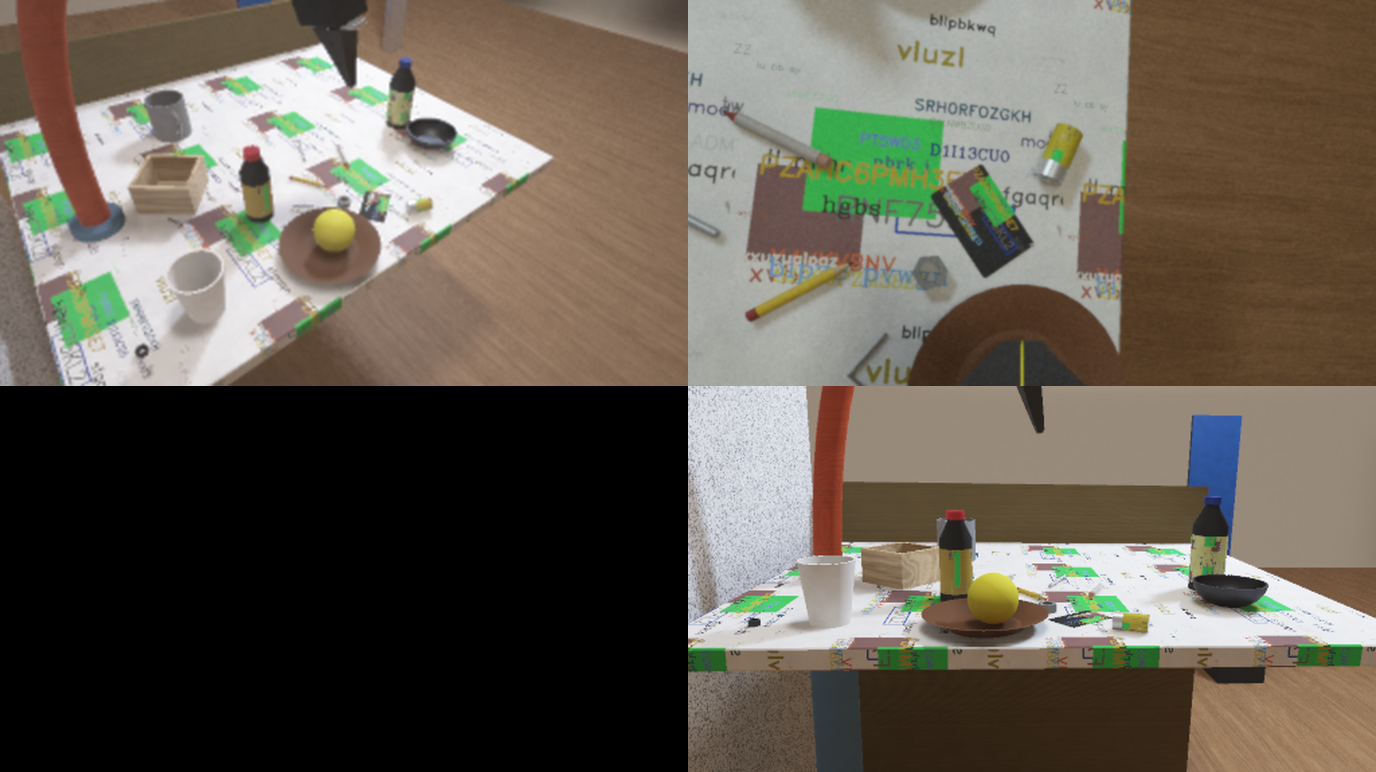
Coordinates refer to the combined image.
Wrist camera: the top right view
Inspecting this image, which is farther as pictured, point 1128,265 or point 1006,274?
point 1128,265

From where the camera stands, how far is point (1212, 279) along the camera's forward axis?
1.330m

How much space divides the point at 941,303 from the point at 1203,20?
1.279m

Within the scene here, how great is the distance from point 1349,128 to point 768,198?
5.145 ft

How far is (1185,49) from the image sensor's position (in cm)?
140.0

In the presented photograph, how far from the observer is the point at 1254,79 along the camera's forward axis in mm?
1433

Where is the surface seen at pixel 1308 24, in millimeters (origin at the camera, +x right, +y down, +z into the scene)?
(806, -493, 1494)

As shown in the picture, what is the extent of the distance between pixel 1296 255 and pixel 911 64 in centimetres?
129.0

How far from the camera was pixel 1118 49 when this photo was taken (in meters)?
0.485

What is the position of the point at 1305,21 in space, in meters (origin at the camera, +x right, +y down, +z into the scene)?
(0.798, -0.500, 1.493)

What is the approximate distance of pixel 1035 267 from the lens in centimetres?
44.2

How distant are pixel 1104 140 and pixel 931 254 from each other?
0.618ft

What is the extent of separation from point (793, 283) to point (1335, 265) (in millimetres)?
1448

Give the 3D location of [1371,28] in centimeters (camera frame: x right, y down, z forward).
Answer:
(101.8, -49.5, 153.9)

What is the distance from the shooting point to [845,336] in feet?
1.322

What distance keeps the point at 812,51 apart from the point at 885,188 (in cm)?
13.2

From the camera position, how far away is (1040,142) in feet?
1.500

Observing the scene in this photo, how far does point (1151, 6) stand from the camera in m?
1.395

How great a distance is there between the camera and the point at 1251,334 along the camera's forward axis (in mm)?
1333

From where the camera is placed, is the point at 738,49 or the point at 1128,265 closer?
the point at 738,49
